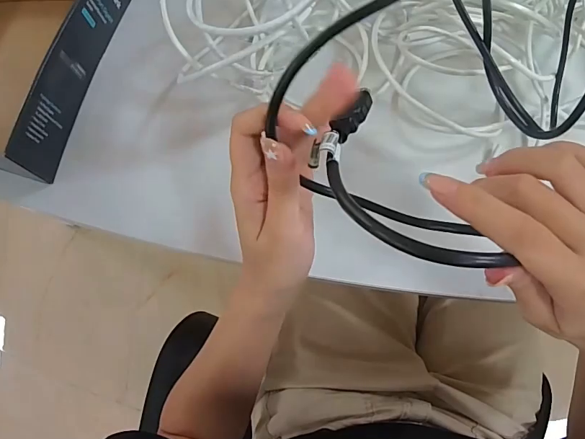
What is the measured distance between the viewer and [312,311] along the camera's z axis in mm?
545

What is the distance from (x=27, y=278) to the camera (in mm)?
1285

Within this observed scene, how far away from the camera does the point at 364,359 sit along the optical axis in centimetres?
49.3

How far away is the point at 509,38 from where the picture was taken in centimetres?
37.4

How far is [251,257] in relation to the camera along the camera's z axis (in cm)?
26.3

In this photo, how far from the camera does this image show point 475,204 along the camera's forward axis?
0.16m

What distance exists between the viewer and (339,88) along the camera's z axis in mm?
376

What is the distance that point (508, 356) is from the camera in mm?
490

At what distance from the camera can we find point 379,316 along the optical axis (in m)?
0.53
